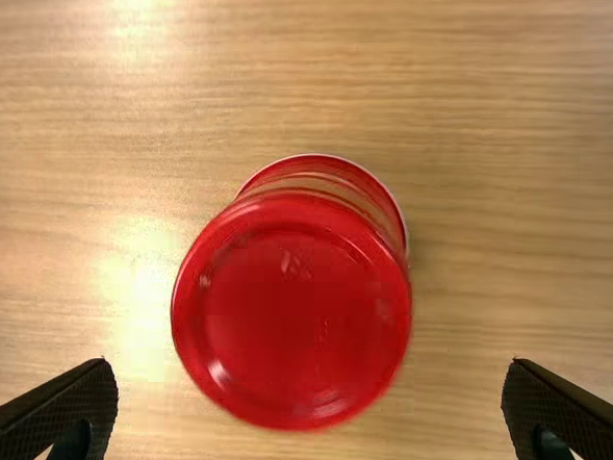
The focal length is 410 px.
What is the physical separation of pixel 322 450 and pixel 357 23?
232 millimetres

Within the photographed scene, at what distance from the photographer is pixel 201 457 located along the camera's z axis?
235 millimetres

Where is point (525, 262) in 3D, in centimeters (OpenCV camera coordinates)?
(11.4, 1.7, 20.9)

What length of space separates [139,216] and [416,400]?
0.18m

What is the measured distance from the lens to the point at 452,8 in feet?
0.65

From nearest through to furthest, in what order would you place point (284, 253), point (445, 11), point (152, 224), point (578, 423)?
point (578, 423) < point (284, 253) < point (445, 11) < point (152, 224)

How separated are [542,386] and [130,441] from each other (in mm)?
240

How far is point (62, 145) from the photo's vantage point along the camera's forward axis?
0.719ft

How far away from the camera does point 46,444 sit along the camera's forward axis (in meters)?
0.07

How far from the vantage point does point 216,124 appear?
212mm

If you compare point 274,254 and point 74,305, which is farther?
point 74,305

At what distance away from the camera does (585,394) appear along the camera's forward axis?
7.1 centimetres

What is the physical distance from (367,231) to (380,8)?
148 mm

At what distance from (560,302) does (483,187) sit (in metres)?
0.07

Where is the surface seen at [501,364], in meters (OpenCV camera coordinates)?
(0.105, 0.073, 0.216)

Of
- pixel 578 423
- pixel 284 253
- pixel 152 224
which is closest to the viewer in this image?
pixel 578 423

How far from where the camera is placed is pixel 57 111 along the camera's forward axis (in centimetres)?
21.7

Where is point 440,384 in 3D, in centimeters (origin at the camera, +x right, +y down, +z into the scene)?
(7.4, 8.5, 22.0)

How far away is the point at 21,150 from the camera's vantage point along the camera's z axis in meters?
0.22

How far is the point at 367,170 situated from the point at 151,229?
12.1 centimetres

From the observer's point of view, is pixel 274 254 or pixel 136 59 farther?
pixel 136 59

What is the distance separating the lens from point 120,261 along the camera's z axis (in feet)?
0.74

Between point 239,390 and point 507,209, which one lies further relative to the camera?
point 507,209
